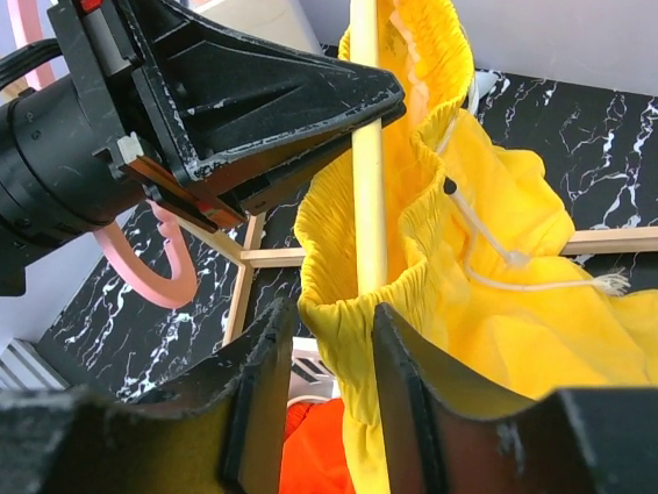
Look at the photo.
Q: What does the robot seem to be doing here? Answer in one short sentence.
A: It seems to be handling a piece of clothing with an elastic waistband, perhaps to hang it on a rack.
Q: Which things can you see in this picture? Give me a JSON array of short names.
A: ["black robot gripper", "yellow garment", "white drawstring", "yellow bar", "pink curved plastic piece", "wooden frame", "red-orange cloth", "black marbled surface"]
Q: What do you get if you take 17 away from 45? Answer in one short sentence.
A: Taking 17 away from 45 leaves 28.
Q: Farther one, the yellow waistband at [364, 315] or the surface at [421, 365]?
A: yellow waistband at [364, 315]
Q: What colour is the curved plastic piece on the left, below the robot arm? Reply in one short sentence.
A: It is pink.
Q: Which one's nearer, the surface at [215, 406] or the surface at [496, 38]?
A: surface at [215, 406]
